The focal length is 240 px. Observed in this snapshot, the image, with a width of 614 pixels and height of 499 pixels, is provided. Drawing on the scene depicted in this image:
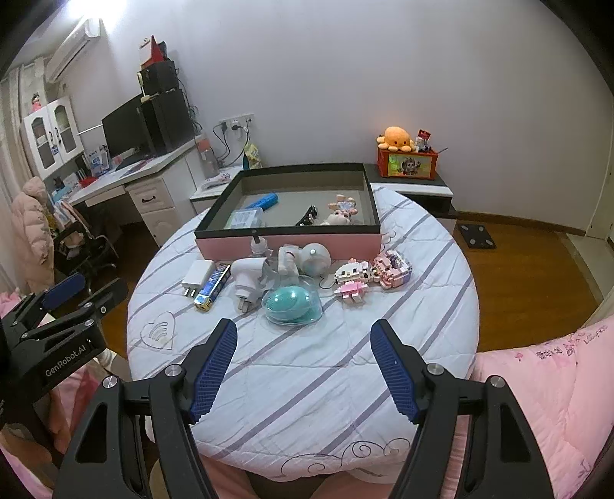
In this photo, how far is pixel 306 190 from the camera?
493mm

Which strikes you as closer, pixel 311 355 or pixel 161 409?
pixel 161 409

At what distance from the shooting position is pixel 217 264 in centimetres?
36.6

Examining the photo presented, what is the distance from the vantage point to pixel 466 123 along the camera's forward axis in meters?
1.010

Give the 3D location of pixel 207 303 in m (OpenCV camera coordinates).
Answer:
(-0.128, 0.054, 0.298)

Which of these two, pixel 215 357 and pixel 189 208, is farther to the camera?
pixel 189 208

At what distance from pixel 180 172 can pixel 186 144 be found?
0.186 meters

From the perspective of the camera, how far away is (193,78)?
3.357 ft

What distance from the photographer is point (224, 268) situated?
1.115ft

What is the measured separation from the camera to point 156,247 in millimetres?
1701

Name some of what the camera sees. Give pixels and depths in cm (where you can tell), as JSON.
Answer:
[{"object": "orange plush", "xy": [399, 140], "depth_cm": 103.3}, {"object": "white plug", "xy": [246, 277], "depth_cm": 28.7}, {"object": "clear case", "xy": [292, 303]}, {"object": "white charger", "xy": [198, 273], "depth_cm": 32.7}, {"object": "blue slim box", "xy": [212, 286], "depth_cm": 31.4}]

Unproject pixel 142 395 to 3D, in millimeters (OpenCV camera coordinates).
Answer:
(-57, 47, 60)

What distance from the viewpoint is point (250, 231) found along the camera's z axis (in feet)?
1.062

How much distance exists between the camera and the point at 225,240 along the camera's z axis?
1.114 feet

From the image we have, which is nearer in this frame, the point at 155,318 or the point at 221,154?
the point at 155,318

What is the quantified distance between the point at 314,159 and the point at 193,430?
146.8 cm

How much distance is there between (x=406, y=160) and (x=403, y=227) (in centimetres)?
95.5

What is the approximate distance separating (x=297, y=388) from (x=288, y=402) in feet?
0.057
